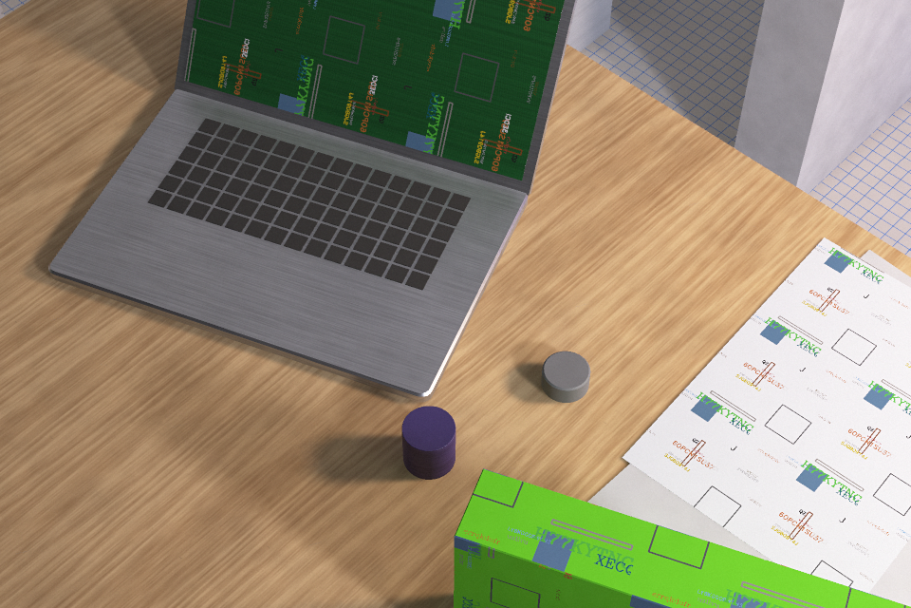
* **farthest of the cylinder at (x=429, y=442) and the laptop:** The laptop.
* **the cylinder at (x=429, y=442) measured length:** 6 cm.
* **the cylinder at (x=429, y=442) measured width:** 4 cm.
